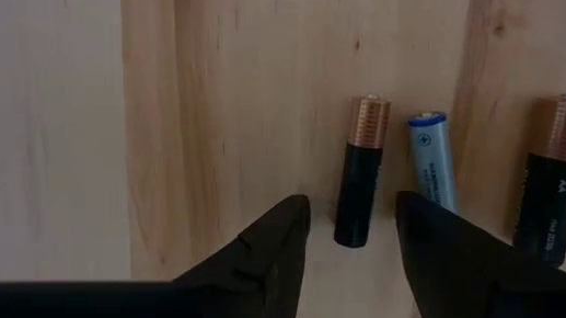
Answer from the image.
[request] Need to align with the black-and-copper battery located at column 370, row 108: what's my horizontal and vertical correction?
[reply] Right 0.5 centimeters / up 3.3 centimeters.
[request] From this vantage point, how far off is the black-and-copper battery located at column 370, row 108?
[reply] 9.5 centimeters.
